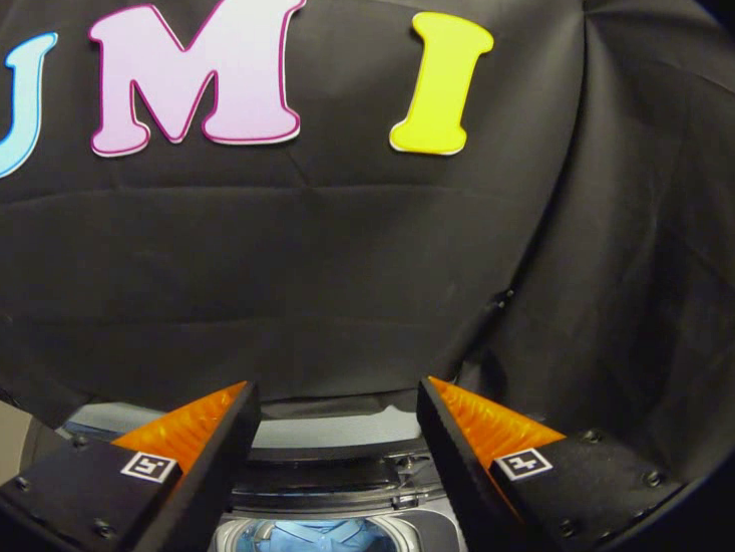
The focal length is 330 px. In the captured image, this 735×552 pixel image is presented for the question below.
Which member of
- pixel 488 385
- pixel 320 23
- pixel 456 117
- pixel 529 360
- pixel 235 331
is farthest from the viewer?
pixel 488 385

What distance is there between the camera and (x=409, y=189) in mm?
577

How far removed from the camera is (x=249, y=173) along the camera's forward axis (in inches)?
18.85

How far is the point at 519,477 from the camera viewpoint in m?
0.064

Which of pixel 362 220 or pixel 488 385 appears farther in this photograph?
pixel 488 385

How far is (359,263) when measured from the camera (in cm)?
64.9

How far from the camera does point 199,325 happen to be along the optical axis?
642 millimetres

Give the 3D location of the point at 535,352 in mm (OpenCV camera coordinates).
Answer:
(443, 234, 762)

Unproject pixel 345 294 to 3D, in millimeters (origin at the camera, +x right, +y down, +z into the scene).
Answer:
(-46, 45, 690)

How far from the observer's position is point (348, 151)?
503 millimetres

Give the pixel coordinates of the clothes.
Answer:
(314,545)

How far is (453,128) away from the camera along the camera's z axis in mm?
522

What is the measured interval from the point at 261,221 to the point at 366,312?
1.107 feet

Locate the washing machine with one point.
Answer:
(334, 485)

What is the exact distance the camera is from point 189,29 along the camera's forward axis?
0.292 m

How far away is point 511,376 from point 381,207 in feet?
2.186

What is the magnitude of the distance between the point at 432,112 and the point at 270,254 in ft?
1.357

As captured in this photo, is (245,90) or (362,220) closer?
(245,90)

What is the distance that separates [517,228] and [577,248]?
6.02 inches
